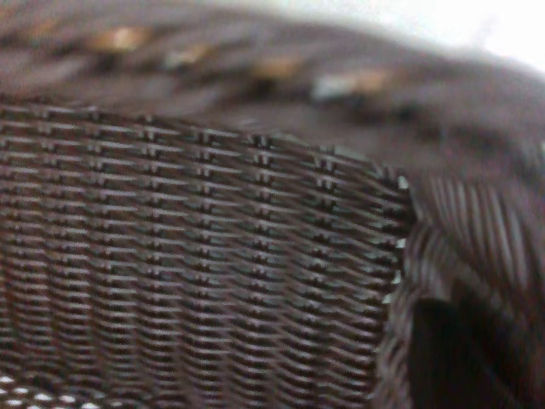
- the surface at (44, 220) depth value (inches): 8.9
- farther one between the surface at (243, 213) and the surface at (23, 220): surface at (23, 220)
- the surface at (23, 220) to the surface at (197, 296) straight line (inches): 3.3
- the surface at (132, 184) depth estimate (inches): 8.3
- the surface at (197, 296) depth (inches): 8.8
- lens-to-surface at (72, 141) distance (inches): 8.2
